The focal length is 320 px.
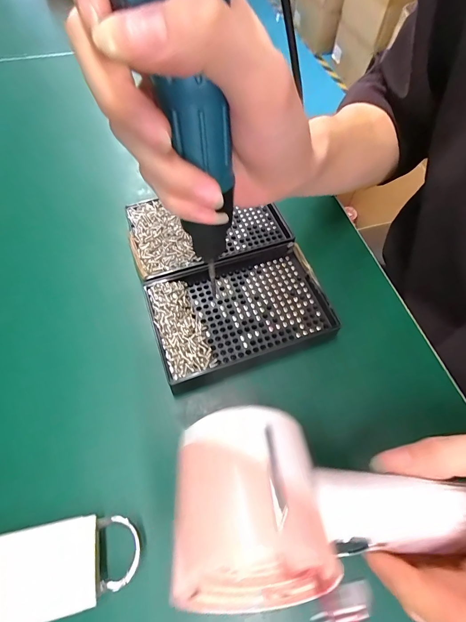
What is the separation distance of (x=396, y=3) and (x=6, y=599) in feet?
7.482

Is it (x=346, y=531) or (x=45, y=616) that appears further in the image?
(x=45, y=616)

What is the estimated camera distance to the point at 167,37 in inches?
3.80

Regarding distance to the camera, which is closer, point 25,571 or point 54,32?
point 25,571

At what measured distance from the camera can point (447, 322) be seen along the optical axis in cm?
26.4

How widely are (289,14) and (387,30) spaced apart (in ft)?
6.339

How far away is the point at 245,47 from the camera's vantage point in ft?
0.337

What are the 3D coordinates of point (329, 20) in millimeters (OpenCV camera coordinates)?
(636, -1910, 2089)

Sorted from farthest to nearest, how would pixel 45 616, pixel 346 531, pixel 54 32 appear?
pixel 54 32 > pixel 45 616 > pixel 346 531

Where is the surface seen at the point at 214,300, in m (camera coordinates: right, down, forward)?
(-0.015, -0.008, 0.257)

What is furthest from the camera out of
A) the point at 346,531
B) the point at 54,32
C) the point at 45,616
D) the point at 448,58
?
the point at 54,32

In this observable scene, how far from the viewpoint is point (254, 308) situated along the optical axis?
0.256 metres

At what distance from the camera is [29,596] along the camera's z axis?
0.533 feet

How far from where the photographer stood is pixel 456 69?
8.30 inches

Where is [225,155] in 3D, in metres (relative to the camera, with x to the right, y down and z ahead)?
(-0.004, -0.072, 0.147)

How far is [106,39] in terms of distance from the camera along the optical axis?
0.313 feet

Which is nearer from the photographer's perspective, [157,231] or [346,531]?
[346,531]

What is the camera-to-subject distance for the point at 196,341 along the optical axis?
23.8 centimetres

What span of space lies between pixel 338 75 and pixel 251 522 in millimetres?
2401

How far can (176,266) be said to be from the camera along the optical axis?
0.264 m

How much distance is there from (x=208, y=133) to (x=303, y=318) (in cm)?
15.8

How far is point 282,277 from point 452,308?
13.9 cm

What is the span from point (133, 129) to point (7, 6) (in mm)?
743
